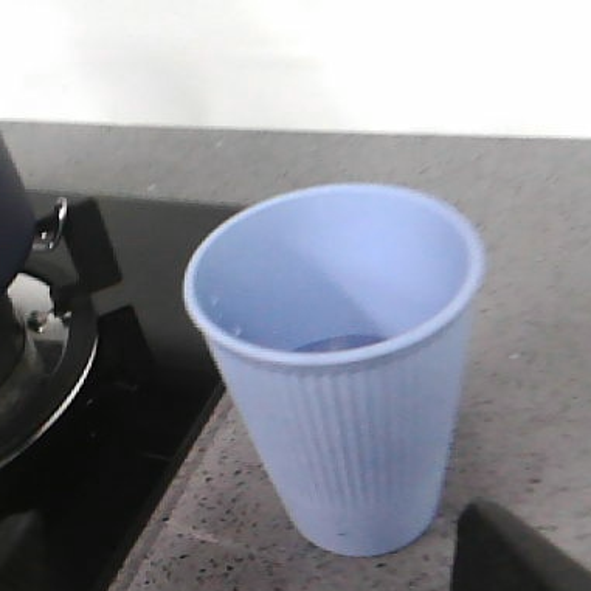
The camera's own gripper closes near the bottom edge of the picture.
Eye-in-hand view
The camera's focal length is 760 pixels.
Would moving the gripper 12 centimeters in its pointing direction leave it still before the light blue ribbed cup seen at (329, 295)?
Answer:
Yes
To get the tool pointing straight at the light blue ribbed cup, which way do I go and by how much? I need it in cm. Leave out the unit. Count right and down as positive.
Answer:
2.7, 0.0
